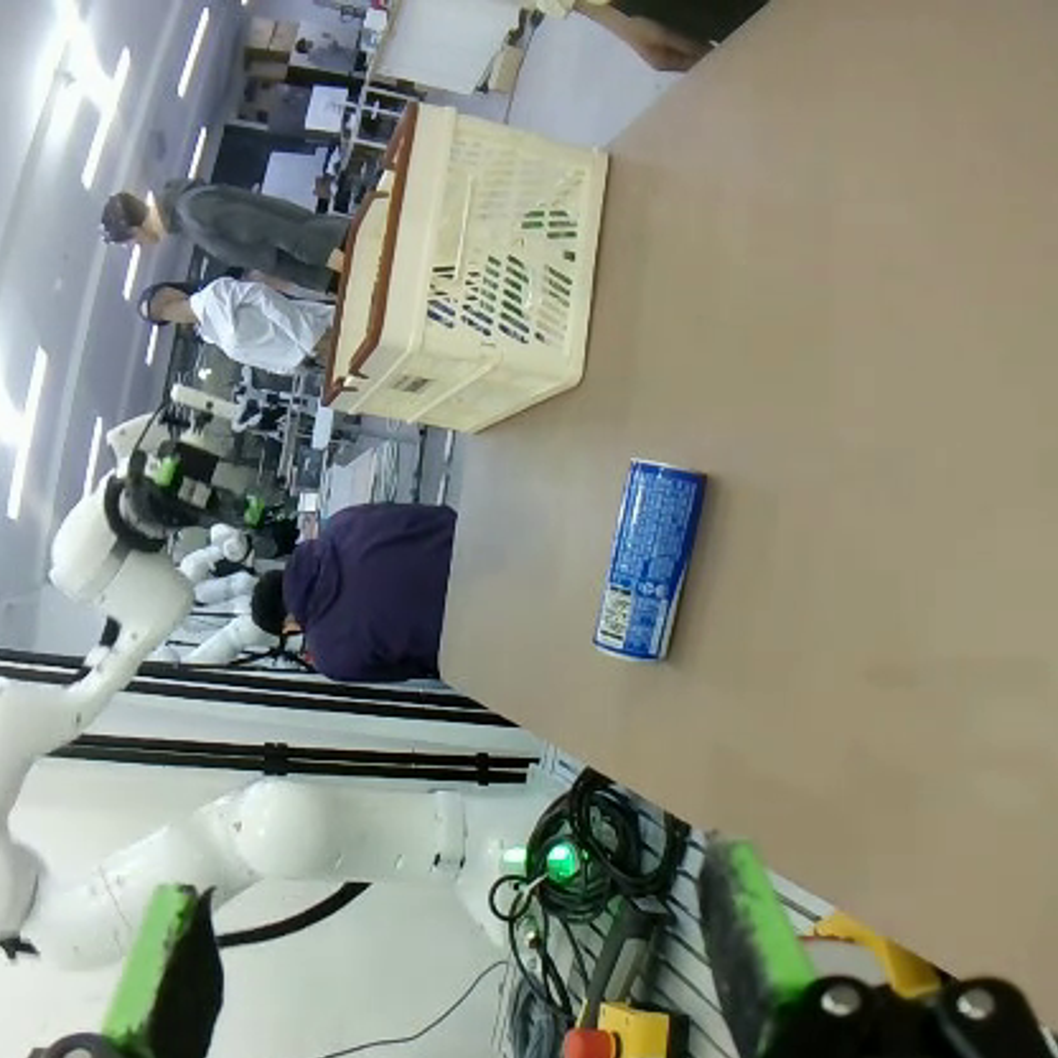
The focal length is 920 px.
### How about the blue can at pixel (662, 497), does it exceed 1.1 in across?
yes

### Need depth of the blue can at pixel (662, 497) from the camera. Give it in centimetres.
Somewhere near 58.4 cm.

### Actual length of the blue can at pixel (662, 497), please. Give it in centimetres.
Roughly 13.0 cm.

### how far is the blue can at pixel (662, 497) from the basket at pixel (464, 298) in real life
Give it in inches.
Roughly 12.7 in.

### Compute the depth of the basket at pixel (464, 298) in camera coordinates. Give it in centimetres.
Estimated at 78.9 cm.

